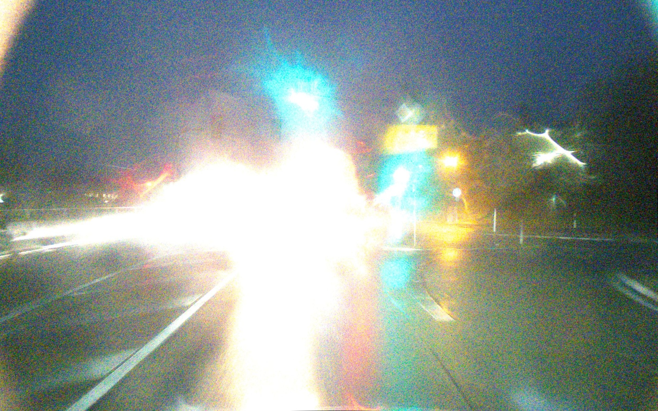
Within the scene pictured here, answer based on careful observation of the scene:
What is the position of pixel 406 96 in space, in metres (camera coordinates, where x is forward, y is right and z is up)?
(22.86, 2.99, 4.16)

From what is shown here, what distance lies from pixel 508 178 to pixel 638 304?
43.5 metres

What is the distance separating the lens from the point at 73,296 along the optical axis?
9031 mm

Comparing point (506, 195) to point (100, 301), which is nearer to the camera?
point (100, 301)

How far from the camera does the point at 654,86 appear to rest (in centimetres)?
4586

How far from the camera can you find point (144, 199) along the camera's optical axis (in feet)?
149

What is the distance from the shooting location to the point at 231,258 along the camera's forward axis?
1517 centimetres

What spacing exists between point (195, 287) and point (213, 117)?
25386mm

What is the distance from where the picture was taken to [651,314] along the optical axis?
311 inches

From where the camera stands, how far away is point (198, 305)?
317 inches

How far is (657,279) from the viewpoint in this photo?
10.4 m

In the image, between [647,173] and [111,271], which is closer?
[111,271]

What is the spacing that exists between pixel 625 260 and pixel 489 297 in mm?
8292

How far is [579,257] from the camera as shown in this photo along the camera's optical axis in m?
16.6

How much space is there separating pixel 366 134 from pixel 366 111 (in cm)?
89

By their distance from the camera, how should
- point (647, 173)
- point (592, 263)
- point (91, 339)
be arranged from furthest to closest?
point (647, 173) → point (592, 263) → point (91, 339)

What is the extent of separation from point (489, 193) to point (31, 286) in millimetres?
45341

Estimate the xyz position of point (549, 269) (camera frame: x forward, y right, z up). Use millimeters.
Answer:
(12825, 4991, -1482)

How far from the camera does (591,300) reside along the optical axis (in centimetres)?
898

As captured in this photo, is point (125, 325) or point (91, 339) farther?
point (125, 325)

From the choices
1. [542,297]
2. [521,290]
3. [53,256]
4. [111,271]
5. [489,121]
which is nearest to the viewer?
[542,297]

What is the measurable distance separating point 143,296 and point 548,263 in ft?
33.3

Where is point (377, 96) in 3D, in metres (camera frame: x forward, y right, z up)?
(22.90, 1.79, 4.16)
